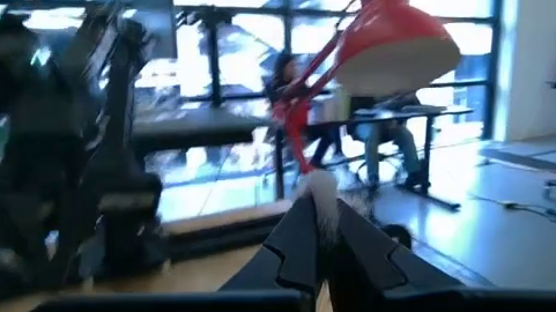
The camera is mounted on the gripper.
Question: For this image, is the spot at (247, 90) less than 6 m away from the camera? (Y/N)
Answer: Y

Question: Now find how far the spot at (254, 31) is from the spot at (417, 149). (in m) Number only.
Answer: 1.97

Question: Where along the depth axis is the spot at (254, 31), counting from the camera? (in m) Number only.
Answer: 3.75

Question: What's the range from the camera to the spot at (545, 149)? (in m) Number only.
Answer: 4.60

Question: what depth is the spot at (417, 149) at
(in m) Number only.
Answer: 3.55

